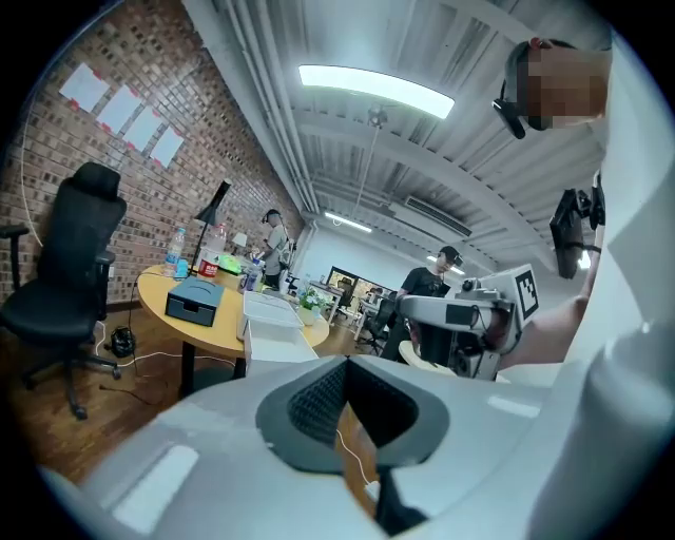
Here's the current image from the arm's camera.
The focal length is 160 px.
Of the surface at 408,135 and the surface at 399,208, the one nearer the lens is the surface at 408,135.
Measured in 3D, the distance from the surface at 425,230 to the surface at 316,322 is 2.87 metres.
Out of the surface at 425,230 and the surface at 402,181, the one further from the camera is the surface at 425,230.
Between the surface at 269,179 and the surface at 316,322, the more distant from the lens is the surface at 269,179.
